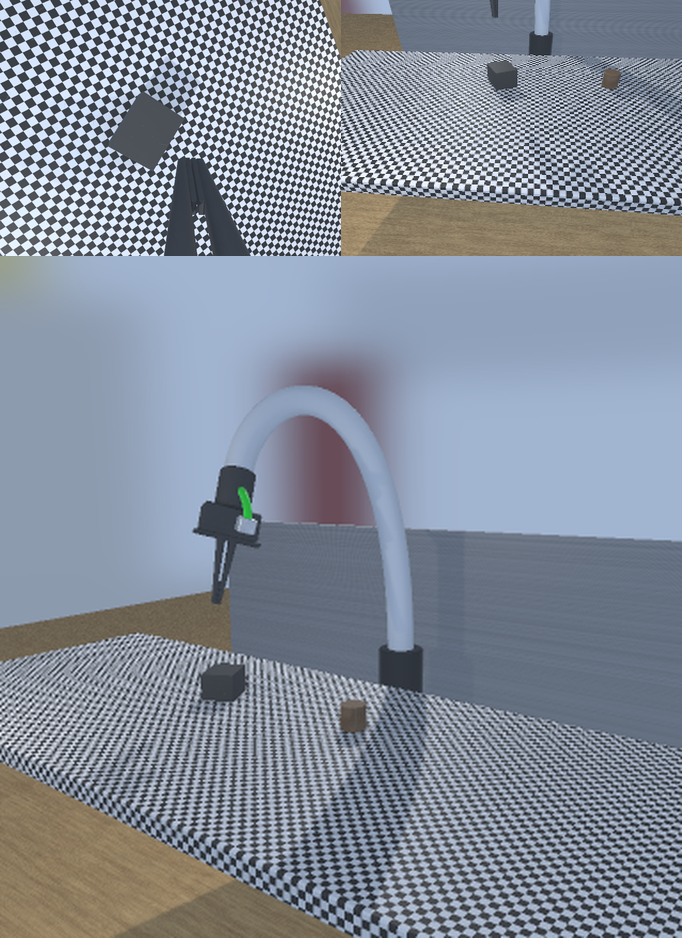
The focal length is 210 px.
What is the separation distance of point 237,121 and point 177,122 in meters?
0.112

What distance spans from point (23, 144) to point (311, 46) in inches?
16.47

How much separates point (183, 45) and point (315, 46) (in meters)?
0.216

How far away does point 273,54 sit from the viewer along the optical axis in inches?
12.41

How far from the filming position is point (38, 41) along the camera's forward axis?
23.6 centimetres

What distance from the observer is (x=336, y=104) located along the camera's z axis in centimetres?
35.4

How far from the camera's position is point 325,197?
361mm

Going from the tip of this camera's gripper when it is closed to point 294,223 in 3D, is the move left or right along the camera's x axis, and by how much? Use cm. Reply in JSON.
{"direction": "right", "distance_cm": 19.0}

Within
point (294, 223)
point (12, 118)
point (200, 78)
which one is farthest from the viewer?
point (294, 223)

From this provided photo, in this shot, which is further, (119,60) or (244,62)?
(244,62)

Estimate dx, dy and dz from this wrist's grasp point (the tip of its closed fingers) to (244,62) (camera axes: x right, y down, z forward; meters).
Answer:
(0.093, -0.113, 0.179)

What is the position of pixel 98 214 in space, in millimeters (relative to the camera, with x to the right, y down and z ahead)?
(-89, 107, 265)

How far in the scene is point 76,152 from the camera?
9.99 inches

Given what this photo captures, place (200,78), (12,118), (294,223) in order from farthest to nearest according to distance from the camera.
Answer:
(294,223) > (200,78) > (12,118)

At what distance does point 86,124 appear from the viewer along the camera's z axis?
255 millimetres

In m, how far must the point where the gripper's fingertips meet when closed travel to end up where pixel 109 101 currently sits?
0.168

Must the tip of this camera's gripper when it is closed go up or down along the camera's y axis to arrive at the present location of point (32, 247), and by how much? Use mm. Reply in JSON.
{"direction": "down", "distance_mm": 118}

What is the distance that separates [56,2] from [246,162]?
314 mm

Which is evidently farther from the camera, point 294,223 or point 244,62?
point 294,223

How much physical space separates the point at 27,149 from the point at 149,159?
0.452 ft

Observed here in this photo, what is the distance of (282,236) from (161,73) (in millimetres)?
317

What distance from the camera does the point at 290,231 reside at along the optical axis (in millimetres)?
347

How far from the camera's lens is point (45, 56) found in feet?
0.782

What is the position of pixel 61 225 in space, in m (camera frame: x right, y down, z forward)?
(-0.129, 0.115, 0.255)

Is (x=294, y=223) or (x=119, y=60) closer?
(x=119, y=60)

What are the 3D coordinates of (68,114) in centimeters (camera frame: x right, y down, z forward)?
(-11.8, -1.6, 24.9)

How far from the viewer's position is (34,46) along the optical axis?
0.235 meters
